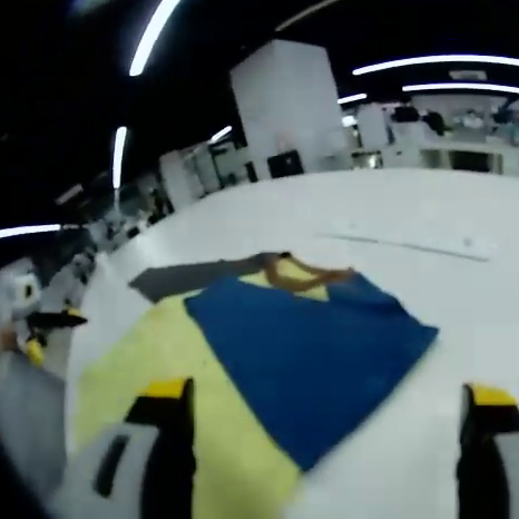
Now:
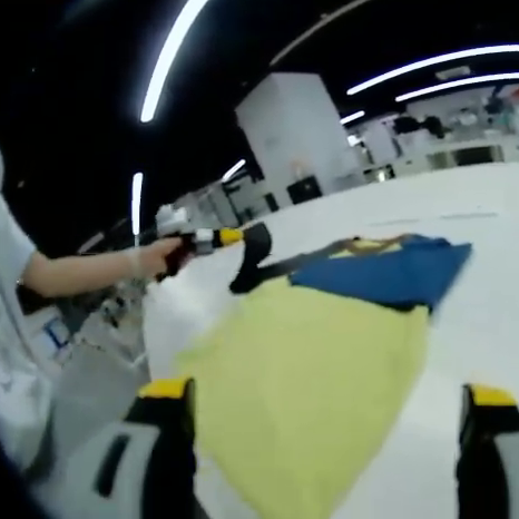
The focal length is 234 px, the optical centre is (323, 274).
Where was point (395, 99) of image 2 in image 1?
[402, 88]
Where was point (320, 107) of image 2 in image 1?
[319, 83]
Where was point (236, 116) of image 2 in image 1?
[230, 79]
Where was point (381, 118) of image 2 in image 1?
[382, 104]
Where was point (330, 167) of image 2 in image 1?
[315, 145]
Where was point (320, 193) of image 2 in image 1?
[301, 169]
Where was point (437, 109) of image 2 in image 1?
[442, 106]
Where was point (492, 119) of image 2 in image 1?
[498, 128]
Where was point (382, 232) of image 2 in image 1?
[322, 252]
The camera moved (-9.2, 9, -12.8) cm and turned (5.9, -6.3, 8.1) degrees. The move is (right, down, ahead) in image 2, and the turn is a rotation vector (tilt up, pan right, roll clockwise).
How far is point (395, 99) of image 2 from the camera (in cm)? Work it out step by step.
In image 1: (402, 88)
Lens distortion: too large to triangulate
Estimated depth ≈ 474.5 cm
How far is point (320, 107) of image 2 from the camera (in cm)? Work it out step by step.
In image 1: (319, 83)
Lens distortion: too large to triangulate
Estimated depth ≈ 274.6 cm
